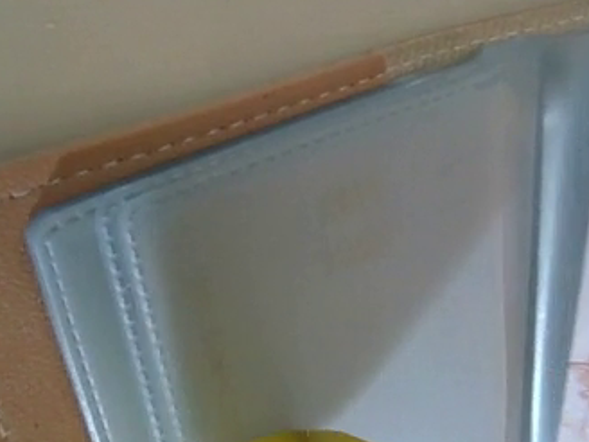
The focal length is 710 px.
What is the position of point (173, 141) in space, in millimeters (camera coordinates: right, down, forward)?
(-13, -9, 76)

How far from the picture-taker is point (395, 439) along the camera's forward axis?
0.104 meters

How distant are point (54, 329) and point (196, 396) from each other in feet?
0.064

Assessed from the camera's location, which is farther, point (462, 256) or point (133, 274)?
point (462, 256)

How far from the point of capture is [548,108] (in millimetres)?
95

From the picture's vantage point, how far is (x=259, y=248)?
0.081m

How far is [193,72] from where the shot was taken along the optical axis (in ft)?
0.255

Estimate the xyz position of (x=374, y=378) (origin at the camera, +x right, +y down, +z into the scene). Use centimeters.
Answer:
(1.1, 2.1, 9.7)

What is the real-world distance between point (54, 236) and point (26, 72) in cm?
1.6

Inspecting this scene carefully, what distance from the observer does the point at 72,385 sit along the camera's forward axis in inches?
3.05

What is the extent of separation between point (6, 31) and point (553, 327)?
0.088 meters

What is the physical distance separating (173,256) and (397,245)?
0.029 metres

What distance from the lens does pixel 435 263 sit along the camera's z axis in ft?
0.311

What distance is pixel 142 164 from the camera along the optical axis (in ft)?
0.248

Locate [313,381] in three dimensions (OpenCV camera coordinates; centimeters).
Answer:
(0.2, 2.1, 9.1)

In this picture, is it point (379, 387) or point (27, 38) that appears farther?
point (379, 387)

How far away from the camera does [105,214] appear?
0.072 m

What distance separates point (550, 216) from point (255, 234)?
4.7 centimetres

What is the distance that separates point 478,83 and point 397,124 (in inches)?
0.54

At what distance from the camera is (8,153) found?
71 mm

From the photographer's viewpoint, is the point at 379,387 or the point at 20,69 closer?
the point at 20,69
